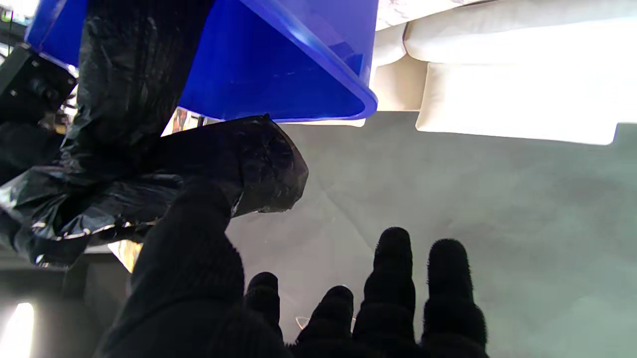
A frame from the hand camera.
- What's the distance from my viewpoint to the spot at pixel (372, 251)? (Unit: meters) Just the number.
= 0.606
- Which would the camera see as farther away: the spot at pixel (31, 102) or the spot at pixel (218, 159)?
= spot at pixel (31, 102)
- From this vantage point, how far off is the spot at pixel (358, 229)? (Unit: meters) Just the number.
= 0.632
- What's the range from the camera to the spot at pixel (65, 228)? (Unit: meters) Just the number.
= 0.131
